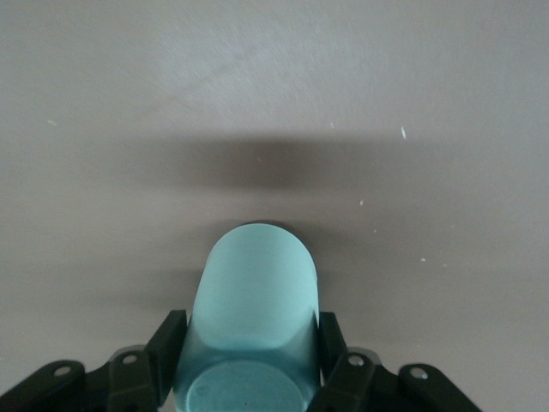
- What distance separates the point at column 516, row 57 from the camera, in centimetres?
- About 17.4 centimeters.
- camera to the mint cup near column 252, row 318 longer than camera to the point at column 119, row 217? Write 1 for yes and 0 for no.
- 0
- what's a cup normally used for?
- Holding drinks.
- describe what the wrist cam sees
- A black gripper has its fingers on either side of a light teal cup, in front of a plain grey surface with a few small white specks.
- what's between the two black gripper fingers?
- A light teal cup is between the fingers.
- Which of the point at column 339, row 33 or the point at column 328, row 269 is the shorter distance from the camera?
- The point at column 339, row 33.
